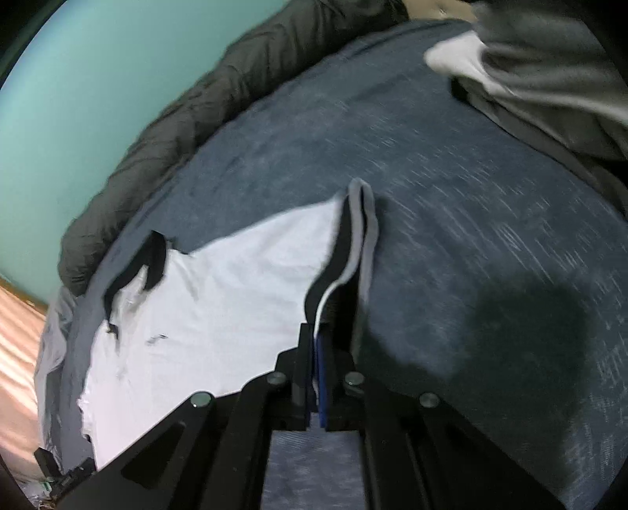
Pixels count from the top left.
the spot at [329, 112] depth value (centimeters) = 32.8
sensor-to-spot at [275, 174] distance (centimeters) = 31.4
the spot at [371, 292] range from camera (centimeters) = 16.5
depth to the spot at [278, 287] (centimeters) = 19.9
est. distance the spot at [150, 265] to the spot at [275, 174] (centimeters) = 25.7
